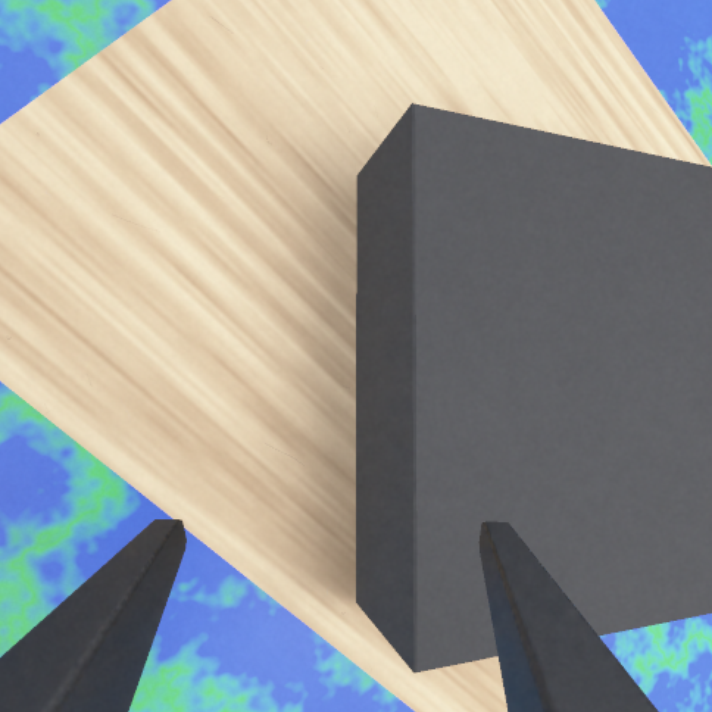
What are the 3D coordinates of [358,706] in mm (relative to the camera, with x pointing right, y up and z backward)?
(1, -148, -213)

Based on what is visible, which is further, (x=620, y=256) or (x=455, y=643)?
(x=620, y=256)

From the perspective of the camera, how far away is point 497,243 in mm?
178

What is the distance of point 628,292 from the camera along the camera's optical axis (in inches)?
7.66

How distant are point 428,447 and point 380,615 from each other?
7.1cm

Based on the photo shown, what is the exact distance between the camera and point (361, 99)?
0.767 feet

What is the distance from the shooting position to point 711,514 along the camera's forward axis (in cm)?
20.0

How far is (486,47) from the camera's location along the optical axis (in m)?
0.26

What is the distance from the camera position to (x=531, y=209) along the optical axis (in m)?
0.18

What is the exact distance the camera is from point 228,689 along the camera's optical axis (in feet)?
0.65

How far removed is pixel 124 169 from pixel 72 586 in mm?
153

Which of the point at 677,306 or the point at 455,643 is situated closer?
the point at 455,643

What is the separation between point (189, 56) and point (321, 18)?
6.1cm

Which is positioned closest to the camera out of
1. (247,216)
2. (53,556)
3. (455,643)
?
(455,643)

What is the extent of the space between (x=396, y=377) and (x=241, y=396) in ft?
0.22

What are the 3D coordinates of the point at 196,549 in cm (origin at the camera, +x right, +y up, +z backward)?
(-6.1, -7.4, -19.9)

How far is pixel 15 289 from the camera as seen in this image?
0.616ft
